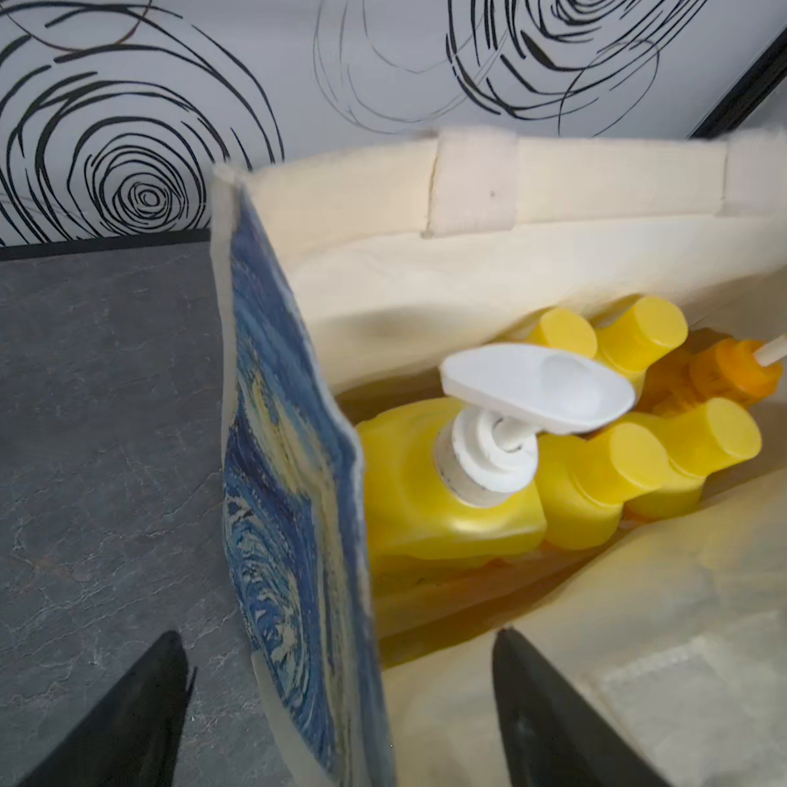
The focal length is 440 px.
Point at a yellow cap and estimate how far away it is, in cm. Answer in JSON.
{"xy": [650, 329], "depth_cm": 20.8}
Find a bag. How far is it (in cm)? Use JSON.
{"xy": [441, 274], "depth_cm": 18.2}
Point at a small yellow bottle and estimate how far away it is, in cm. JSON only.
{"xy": [711, 438], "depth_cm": 19.0}
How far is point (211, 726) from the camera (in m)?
0.309
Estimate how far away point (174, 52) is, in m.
0.381
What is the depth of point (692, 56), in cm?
52.7
